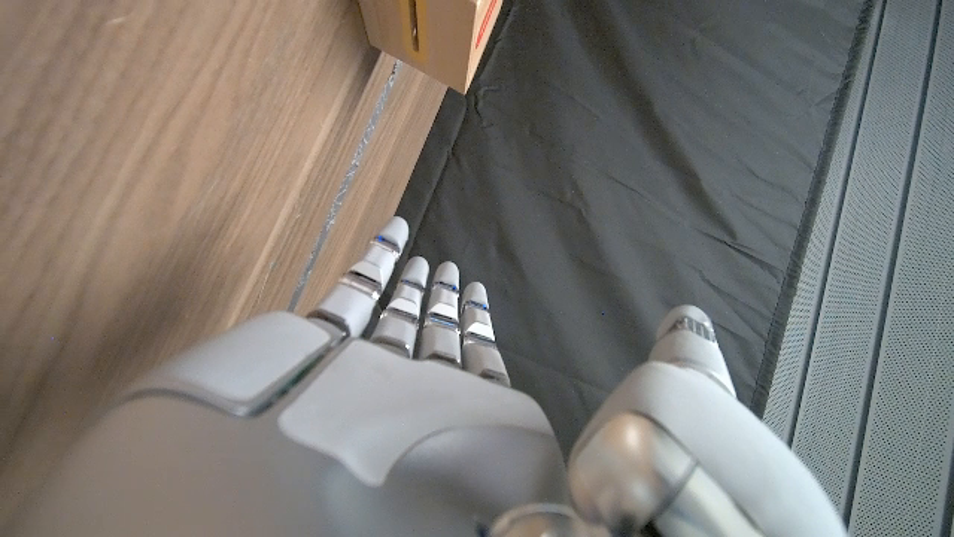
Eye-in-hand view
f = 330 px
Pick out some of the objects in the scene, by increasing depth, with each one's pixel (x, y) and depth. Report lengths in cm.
cardboard box: [446, 41]; 23.7 cm
black fabric sheet: [607, 167]; 67.7 cm

